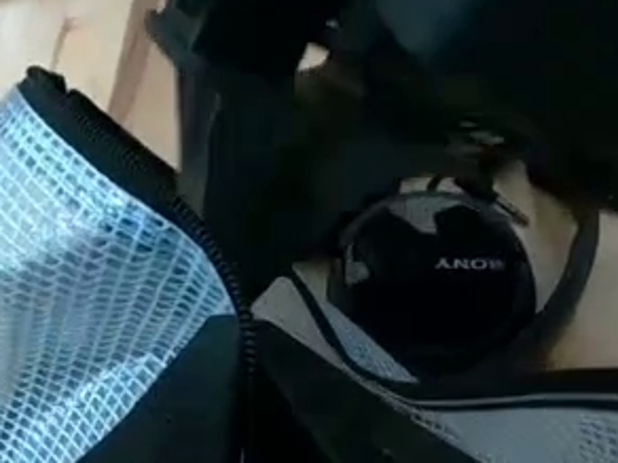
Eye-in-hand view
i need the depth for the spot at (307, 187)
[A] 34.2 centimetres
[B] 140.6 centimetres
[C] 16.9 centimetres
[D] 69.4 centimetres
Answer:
C
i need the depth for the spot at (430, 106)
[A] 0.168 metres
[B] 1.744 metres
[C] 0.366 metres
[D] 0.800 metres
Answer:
A
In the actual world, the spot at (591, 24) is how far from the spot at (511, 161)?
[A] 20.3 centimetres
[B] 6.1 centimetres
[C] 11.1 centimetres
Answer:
A
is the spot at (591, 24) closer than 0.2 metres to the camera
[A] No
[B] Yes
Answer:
B
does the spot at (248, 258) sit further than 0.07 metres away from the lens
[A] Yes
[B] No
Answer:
A
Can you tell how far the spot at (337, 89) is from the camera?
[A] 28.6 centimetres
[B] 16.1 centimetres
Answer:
B
